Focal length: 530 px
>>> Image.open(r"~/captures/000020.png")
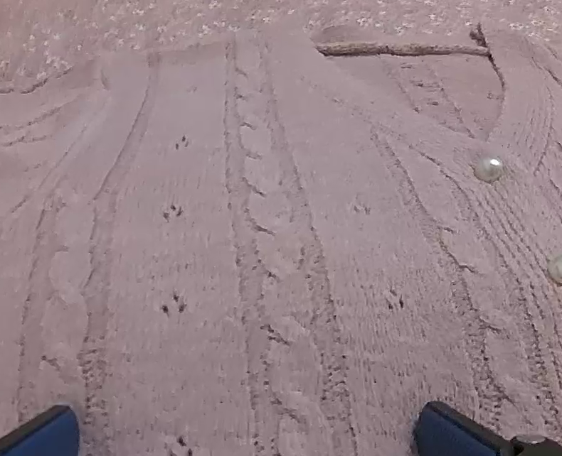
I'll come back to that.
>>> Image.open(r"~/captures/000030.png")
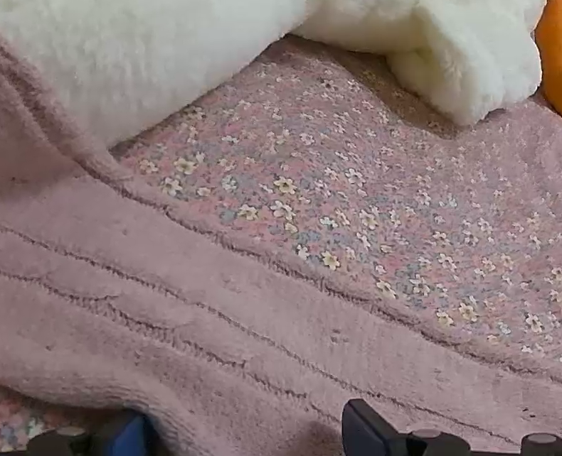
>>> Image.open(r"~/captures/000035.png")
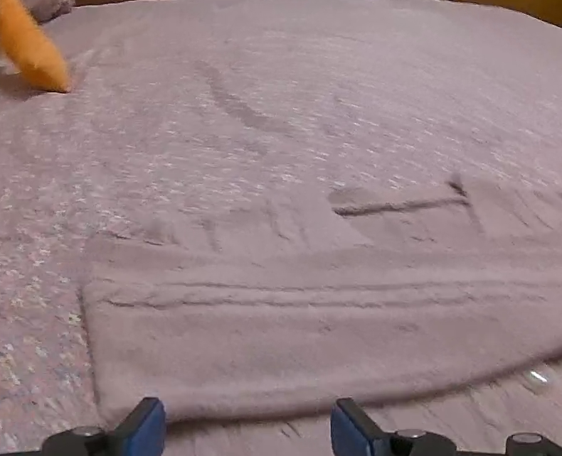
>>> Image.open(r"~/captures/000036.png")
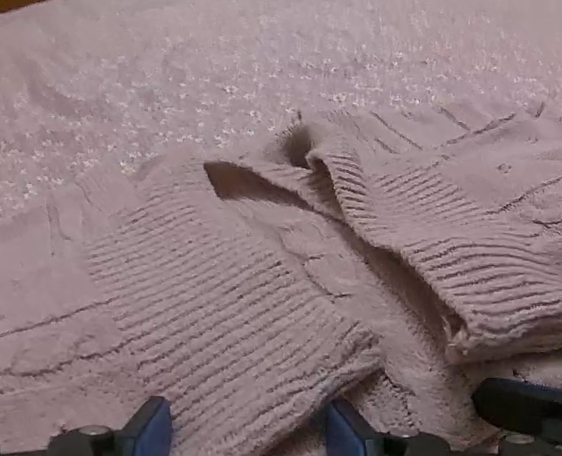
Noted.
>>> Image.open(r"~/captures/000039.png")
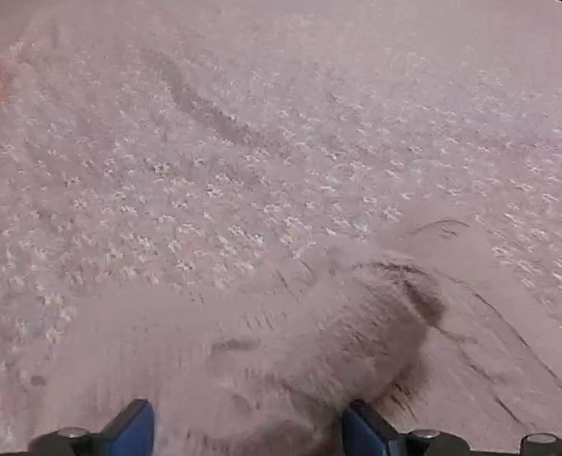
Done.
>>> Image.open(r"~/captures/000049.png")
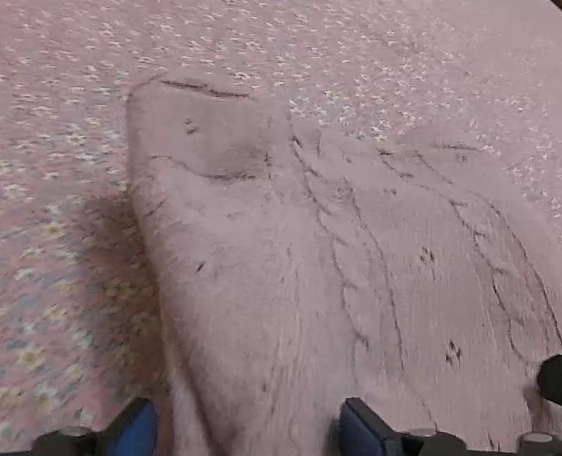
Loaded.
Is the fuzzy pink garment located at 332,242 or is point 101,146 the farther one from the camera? point 101,146
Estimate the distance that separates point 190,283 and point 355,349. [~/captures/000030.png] 71 mm
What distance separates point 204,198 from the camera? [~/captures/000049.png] 187 mm
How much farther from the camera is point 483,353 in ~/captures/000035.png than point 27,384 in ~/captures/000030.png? 147 mm
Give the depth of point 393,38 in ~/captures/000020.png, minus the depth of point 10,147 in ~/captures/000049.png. 97 mm
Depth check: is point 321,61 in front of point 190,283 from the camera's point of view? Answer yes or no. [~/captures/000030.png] no
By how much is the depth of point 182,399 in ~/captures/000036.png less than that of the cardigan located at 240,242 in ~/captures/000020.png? 40 mm
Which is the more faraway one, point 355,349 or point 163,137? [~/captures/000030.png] point 163,137
